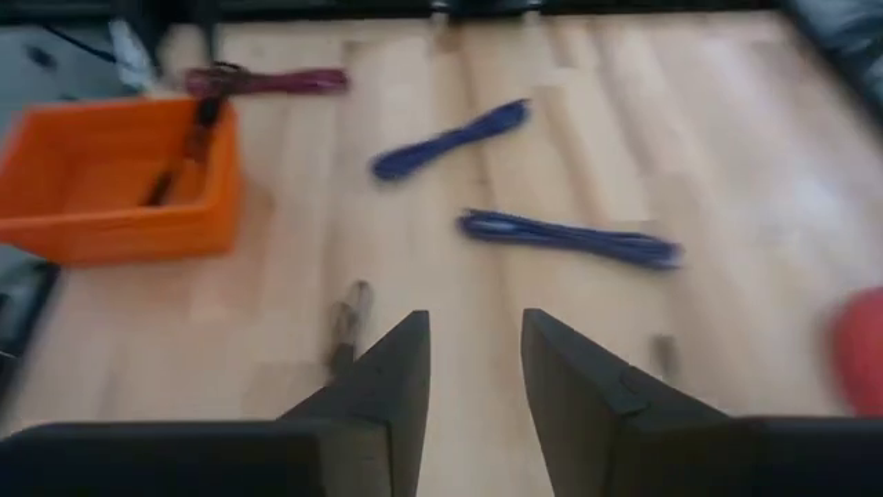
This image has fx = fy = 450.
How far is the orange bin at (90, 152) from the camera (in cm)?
34.3
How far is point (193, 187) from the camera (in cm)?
34.5
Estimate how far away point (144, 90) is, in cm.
45.2
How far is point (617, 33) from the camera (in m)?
0.516
